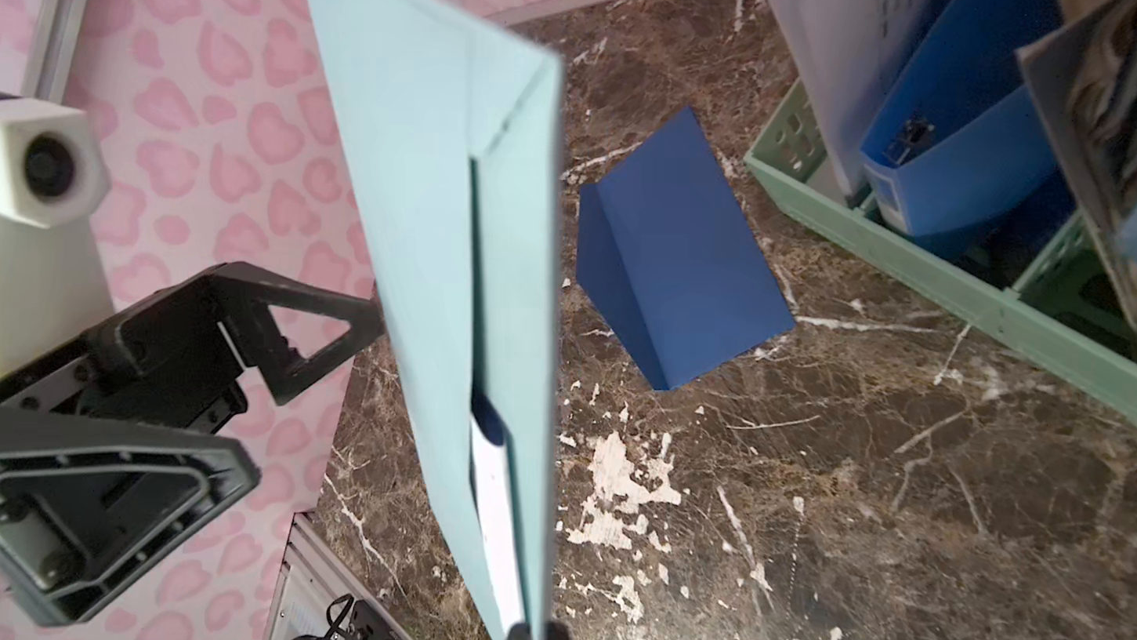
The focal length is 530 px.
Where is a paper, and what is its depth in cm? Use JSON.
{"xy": [677, 281], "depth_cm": 46.3}
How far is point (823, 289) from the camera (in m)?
0.386
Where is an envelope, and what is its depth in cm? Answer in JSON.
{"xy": [442, 89], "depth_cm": 7.5}
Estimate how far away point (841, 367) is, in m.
0.371
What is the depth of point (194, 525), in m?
0.156
